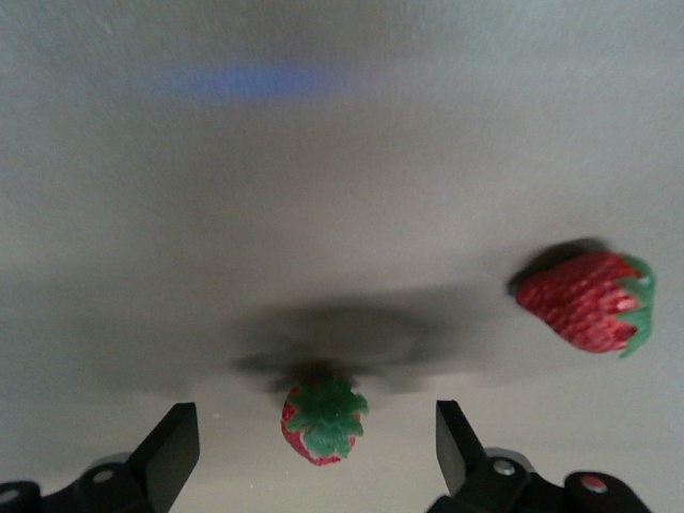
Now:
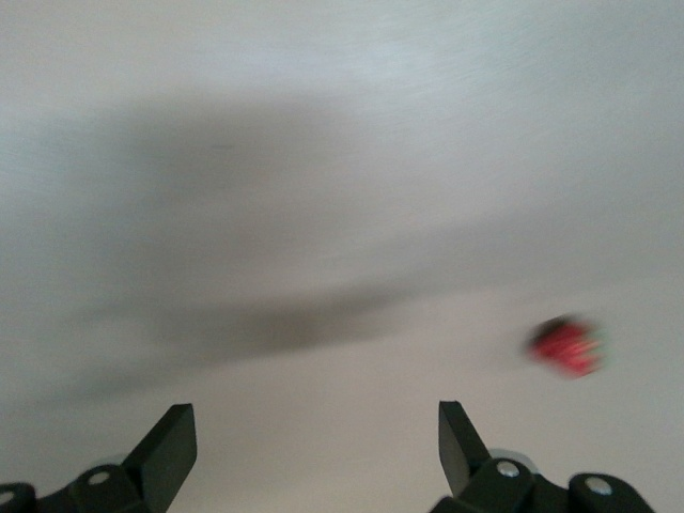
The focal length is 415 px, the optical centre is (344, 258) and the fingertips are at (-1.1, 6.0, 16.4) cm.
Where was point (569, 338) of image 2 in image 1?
[613, 275]
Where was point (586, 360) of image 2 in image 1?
[618, 328]
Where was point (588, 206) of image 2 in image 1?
out of view
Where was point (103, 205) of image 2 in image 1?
out of view
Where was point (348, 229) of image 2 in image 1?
out of view
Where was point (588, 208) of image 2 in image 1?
out of view
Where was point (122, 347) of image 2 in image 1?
out of view
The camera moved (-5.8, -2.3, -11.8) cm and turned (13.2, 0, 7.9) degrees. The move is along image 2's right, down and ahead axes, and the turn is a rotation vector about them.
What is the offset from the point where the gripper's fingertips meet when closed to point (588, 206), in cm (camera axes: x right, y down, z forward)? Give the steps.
Match in image 1: out of view, so can't triangulate
Depth ≈ 22.5 cm
Right of the camera ≈ 13.4 cm
Down from the camera ≈ -2.8 cm
Offset = (right, down, depth) - fingertips = (13.4, -2.8, 22.5) - (-1.1, 6.0, 16.4) = (14.5, -8.8, 6.1) cm
Between the fingers? no
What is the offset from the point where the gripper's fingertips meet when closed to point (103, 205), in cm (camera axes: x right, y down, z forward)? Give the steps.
Match in image 1: out of view, so can't triangulate
Depth ≈ 20.4 cm
Right of the camera ≈ -12.0 cm
Down from the camera ≈ -2.6 cm
Offset = (right, down, depth) - fingertips = (-12.0, -2.6, 20.4) - (-1.1, 6.0, 16.4) = (-10.9, -8.6, 4.0) cm
Between the fingers? no
